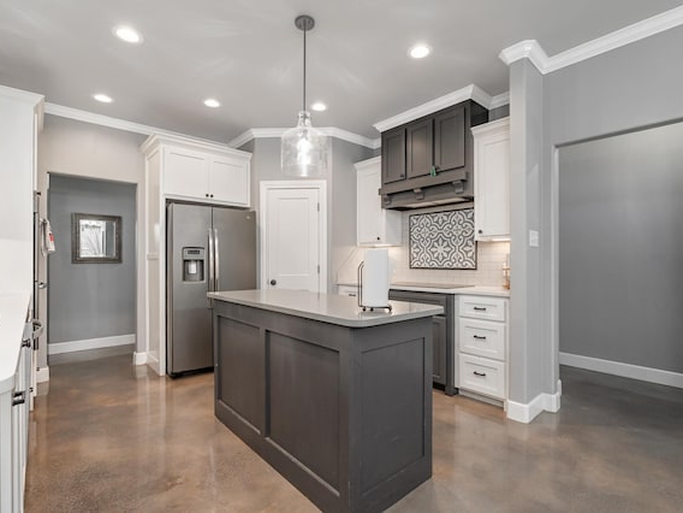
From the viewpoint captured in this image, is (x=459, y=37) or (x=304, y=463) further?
(x=459, y=37)

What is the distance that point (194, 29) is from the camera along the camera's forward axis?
2.63 metres

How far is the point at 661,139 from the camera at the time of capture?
3.70 metres

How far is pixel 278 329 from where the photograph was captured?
2164 mm

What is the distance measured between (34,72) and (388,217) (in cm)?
359

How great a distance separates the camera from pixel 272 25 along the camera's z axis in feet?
8.54

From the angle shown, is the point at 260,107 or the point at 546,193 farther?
the point at 260,107

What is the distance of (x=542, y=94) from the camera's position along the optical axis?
10.2ft

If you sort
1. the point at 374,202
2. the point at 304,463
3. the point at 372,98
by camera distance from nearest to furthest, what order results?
the point at 304,463, the point at 372,98, the point at 374,202

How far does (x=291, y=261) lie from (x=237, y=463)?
2611mm

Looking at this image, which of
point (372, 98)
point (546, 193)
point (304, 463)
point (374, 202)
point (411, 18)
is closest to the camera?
point (304, 463)

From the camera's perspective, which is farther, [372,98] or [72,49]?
[372,98]

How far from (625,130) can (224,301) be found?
10.1ft

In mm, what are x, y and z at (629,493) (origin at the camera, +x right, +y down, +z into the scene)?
(1483, 1217, 1980)

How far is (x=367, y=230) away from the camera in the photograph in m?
4.74

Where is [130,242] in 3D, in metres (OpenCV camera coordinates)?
(-2.96, -0.19, 5.34)

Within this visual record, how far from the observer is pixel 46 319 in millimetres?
3840

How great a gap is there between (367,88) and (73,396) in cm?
380

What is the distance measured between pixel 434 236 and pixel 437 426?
2.17m

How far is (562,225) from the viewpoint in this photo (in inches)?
170

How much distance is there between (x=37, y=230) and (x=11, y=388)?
3.07 metres

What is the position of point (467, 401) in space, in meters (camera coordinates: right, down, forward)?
(1.08, 1.24, 3.29)

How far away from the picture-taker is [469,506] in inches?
73.5
